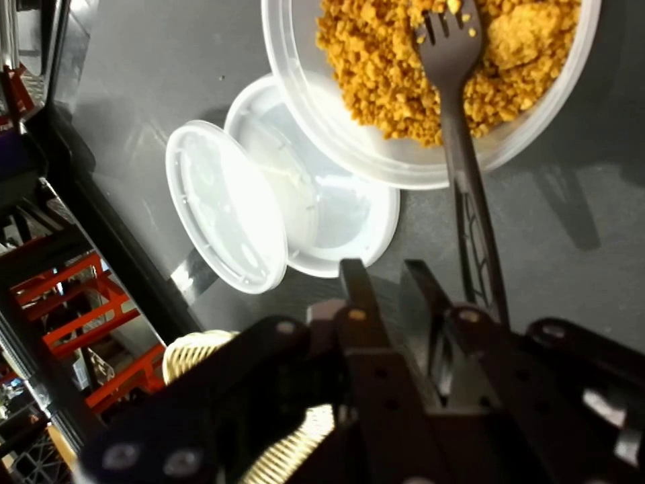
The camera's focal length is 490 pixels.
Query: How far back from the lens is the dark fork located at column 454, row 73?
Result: About 0.18 metres.
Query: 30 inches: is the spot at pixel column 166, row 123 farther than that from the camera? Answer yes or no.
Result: No.
